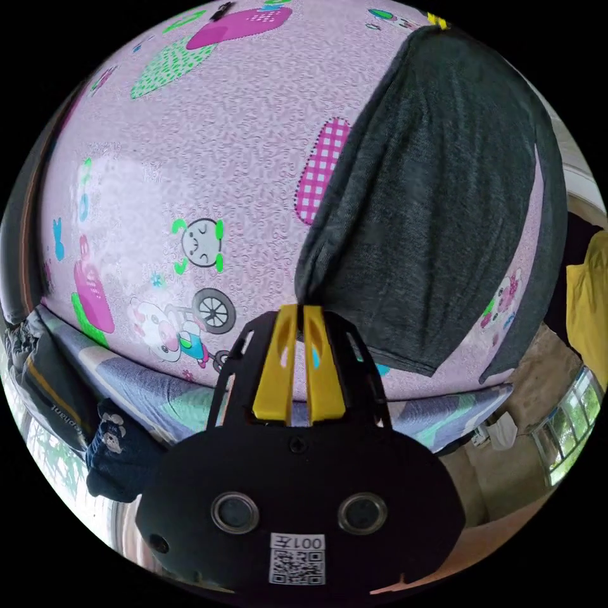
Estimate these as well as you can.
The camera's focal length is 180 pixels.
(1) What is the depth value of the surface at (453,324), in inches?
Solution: about 7.6 in
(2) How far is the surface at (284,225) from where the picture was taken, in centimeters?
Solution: about 13.5 cm
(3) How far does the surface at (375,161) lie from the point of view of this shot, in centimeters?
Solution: about 10.7 cm
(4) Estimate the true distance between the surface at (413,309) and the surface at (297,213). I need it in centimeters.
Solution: about 15.4 cm
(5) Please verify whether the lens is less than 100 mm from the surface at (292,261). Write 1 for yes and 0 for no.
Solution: 0
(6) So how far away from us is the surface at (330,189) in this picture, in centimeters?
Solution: about 12.1 cm
